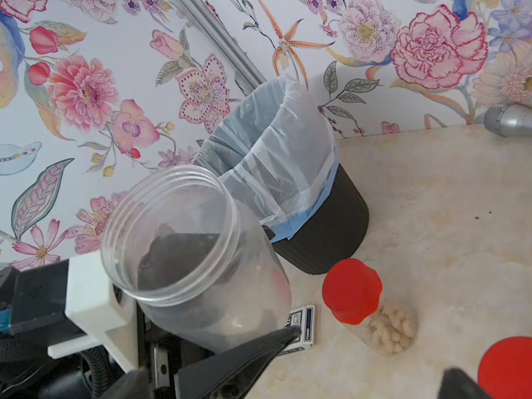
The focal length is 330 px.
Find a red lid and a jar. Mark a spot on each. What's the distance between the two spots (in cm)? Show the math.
Red lid: pixel (528, 374), depth ≈ 23.0 cm
Jar: pixel (375, 317), depth ≈ 38.7 cm
Difference across the image ≈ 7.0 cm
Depth difference = 38.7 - 23.0 = 15.7 cm
Straight-line distance = √(difference across the image² + depth difference²) = √(7.0² + 15.7²) = 17.2 cm
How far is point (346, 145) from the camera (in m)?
0.831
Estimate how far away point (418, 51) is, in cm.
53.7
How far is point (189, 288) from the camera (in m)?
0.147
